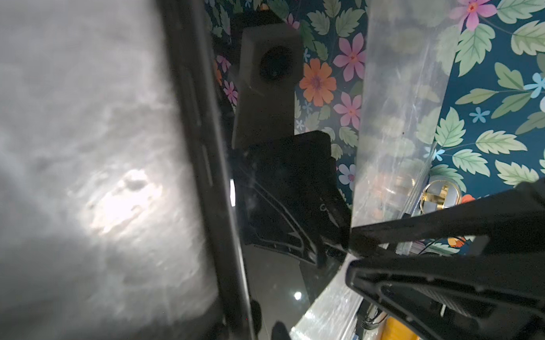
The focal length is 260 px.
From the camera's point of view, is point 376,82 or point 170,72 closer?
point 170,72

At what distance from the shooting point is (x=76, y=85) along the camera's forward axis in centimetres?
4.1

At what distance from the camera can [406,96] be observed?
0.247 meters

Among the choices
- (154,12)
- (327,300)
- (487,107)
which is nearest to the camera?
(154,12)

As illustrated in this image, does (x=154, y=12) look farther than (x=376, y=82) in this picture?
No

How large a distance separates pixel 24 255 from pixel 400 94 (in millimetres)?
248

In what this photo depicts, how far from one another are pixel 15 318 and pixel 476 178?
720mm

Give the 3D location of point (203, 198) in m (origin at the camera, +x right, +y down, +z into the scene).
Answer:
(-0.019, 0.007, 0.070)

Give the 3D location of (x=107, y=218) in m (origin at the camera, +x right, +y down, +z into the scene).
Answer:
(-0.033, 0.009, 0.050)

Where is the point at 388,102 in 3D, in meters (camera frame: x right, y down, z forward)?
(0.084, -0.045, 0.203)

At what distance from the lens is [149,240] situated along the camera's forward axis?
59mm

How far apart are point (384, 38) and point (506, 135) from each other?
519 millimetres

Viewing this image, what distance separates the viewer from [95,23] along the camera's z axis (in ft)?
0.137

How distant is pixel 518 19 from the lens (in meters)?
0.454

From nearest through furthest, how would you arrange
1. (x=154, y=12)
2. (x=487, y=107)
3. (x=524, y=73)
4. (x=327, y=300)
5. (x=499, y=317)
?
(x=154, y=12), (x=499, y=317), (x=327, y=300), (x=524, y=73), (x=487, y=107)

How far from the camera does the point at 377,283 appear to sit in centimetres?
11.4

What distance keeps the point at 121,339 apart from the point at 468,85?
0.636 m

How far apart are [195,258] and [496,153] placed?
0.660 m

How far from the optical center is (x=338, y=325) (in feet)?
0.861

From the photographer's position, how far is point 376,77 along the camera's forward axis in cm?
16.6

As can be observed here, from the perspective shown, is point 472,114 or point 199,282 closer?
point 199,282

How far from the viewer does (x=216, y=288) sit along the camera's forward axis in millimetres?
85
